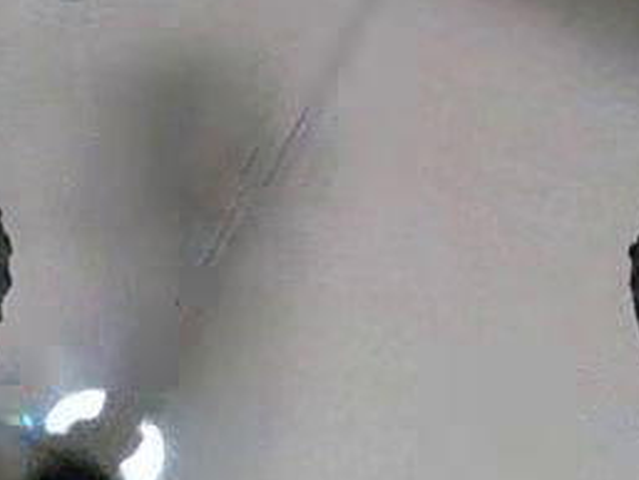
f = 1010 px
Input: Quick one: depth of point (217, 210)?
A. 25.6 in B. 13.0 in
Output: A. 25.6 in
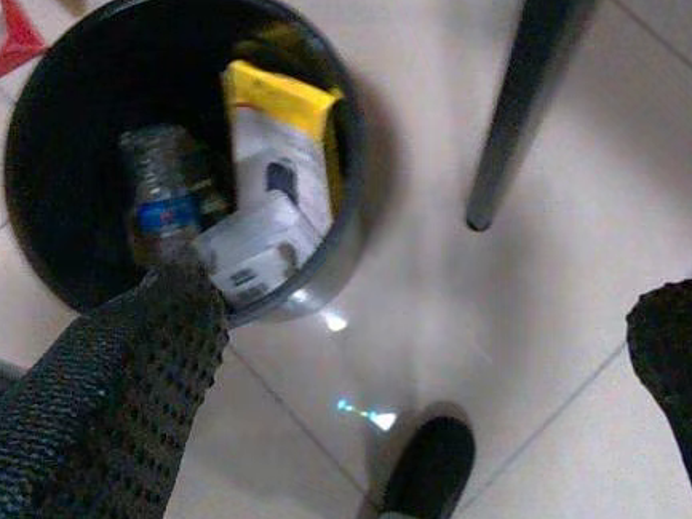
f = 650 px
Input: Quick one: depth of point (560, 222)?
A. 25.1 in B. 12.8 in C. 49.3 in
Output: A. 25.1 in
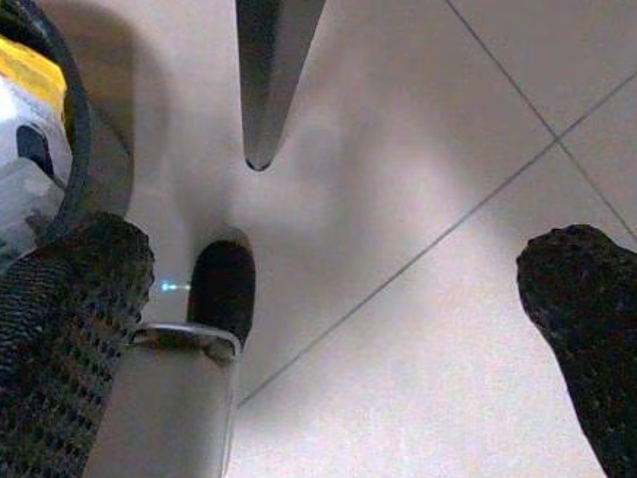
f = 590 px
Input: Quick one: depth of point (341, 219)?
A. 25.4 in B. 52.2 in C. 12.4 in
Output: A. 25.4 in
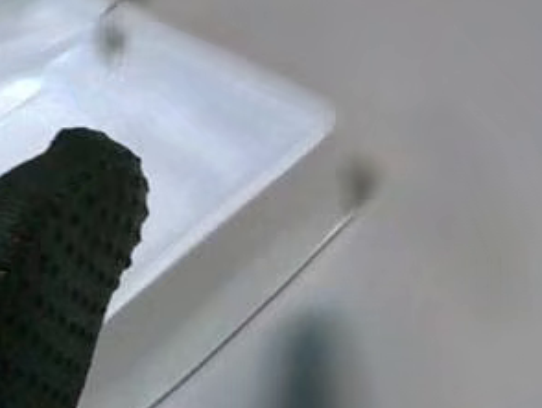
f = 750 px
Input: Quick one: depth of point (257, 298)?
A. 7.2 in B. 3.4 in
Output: A. 7.2 in
